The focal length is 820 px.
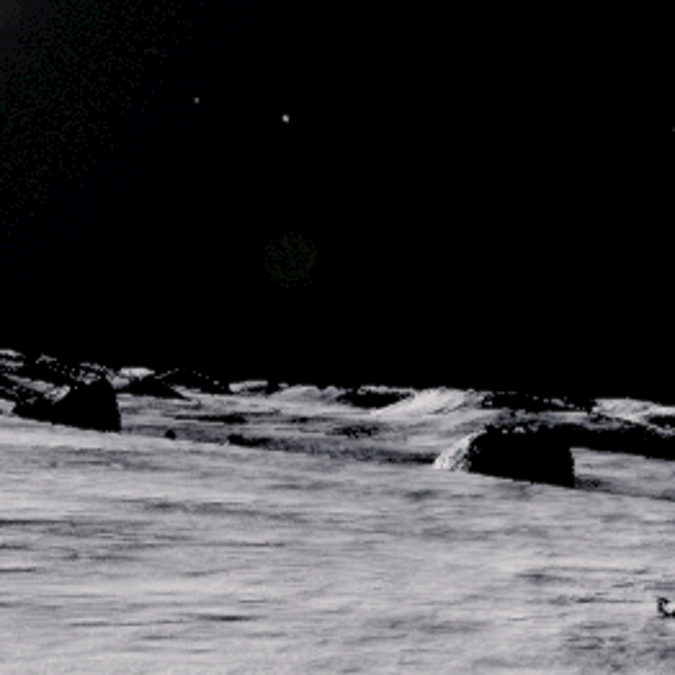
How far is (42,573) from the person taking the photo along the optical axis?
57.4ft

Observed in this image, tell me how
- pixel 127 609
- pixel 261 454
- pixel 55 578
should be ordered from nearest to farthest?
pixel 127 609 → pixel 55 578 → pixel 261 454

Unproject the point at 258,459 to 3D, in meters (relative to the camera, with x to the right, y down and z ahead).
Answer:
(-5.53, 9.87, 63.81)

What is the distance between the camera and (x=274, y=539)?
25784mm

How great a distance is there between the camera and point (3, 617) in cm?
1340

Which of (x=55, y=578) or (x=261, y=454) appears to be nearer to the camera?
(x=55, y=578)

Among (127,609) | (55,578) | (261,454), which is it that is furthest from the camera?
(261,454)

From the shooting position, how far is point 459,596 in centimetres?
1855

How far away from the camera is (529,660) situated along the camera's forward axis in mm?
12445

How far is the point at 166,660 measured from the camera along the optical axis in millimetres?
11138

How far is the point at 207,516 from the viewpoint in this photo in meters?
30.4

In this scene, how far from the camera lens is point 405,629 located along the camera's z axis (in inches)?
566

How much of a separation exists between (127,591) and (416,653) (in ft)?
21.0

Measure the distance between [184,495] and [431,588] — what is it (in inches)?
790

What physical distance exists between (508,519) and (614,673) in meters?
28.1

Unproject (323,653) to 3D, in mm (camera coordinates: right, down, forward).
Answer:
(-141, 4816, 12184)

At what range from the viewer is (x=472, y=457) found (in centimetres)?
7562

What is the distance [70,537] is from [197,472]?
27.2 m

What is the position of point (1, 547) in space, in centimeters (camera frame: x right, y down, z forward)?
(-774, 514, 2041)

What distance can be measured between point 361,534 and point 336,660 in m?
17.4

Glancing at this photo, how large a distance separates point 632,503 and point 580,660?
146ft
